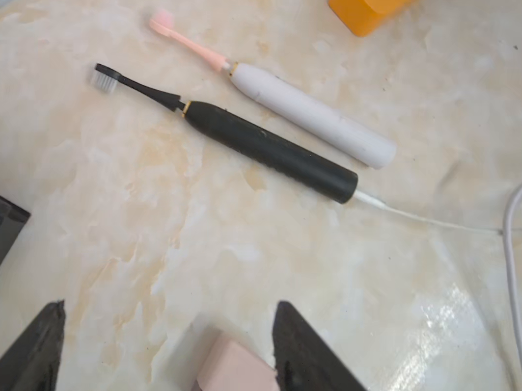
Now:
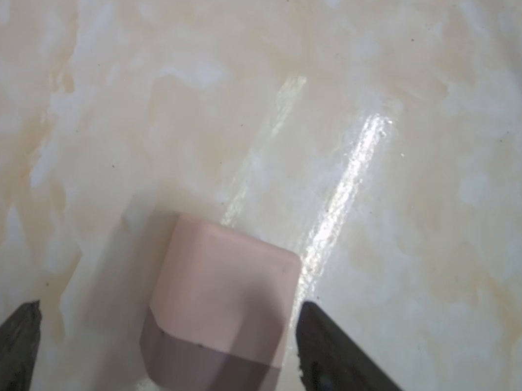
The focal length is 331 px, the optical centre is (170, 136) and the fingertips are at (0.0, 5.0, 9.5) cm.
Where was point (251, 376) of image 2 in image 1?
out of view
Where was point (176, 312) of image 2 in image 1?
[210, 383]
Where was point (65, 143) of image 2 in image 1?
[170, 274]
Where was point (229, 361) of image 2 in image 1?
out of view
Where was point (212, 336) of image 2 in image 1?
out of view
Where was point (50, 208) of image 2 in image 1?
[157, 308]
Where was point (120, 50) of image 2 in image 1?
[205, 231]
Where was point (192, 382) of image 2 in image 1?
out of view
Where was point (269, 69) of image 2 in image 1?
[287, 258]
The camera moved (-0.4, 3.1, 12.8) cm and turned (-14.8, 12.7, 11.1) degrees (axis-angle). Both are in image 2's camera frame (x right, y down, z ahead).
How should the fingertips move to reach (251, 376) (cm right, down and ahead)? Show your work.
In image 1: out of view, so can't triangulate
Estimated depth ~ 9.9 cm
Right of the camera ~ 2.4 cm
Down from the camera ~ 6.7 cm
From the fingertips = (right, down, depth) - fingertips = (2.4, 6.7, 9.9) - (0.0, 5.0, 9.5) = (2.4, 1.7, 0.4) cm
Would closing now pinch that exact spot? maybe
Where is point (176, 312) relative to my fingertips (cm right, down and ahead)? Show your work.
In image 1: (210, 383)
Lens distortion: small, but non-square pixels can throw off triangulation
Estimated depth ~ 9.6 cm
Right of the camera ~ 0.2 cm
Down from the camera ~ 4.8 cm
From the fingertips = (right, down, depth) - fingertips = (0.2, 4.8, 9.6) - (0.0, 5.0, 9.5) = (0.2, -0.2, 0.1) cm
Would closing now pinch that exact spot? yes
